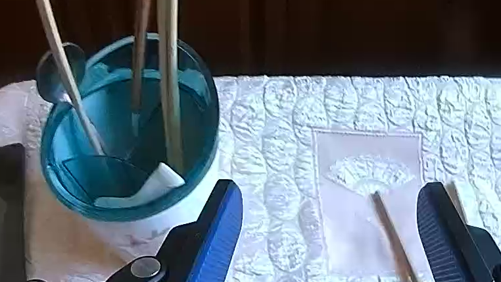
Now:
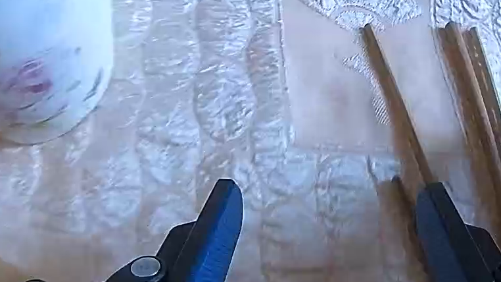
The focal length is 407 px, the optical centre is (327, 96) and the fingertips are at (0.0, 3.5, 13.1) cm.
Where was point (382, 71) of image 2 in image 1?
[386, 222]
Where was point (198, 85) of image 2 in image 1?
[270, 239]
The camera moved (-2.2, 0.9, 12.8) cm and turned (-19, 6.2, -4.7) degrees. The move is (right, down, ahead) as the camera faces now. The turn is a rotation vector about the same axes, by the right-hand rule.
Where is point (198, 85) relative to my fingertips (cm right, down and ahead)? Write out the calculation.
Same point in image 1: (270, 239)
Lens distortion: too large to triangulate
Estimated depth: about 19.4 cm
Right of the camera: about -6.4 cm
Down from the camera: about -0.5 cm
Offset = (right, down, depth) - fingertips = (-6.4, -0.5, 19.4) - (0.0, 3.5, 13.1) = (-6.4, -4.0, 6.3) cm
Between the fingers? no
